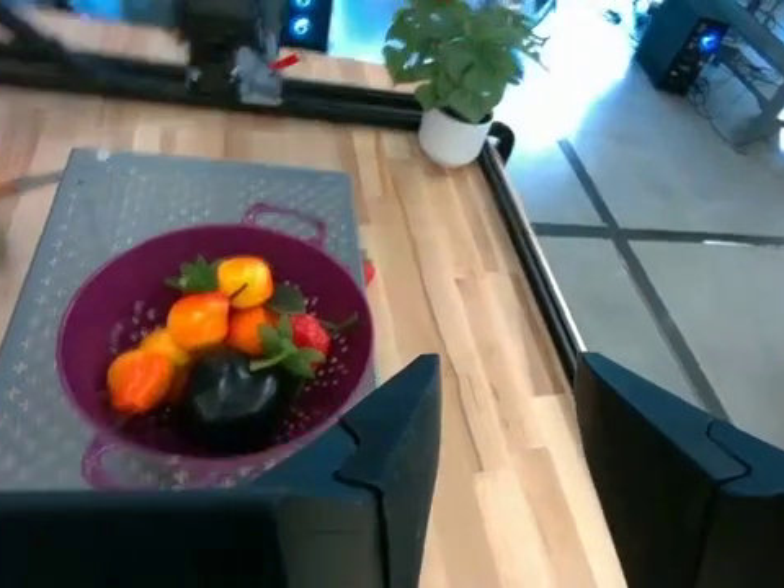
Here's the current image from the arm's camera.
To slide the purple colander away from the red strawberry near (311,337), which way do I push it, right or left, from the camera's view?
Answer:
left
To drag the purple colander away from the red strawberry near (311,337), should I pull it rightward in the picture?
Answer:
no
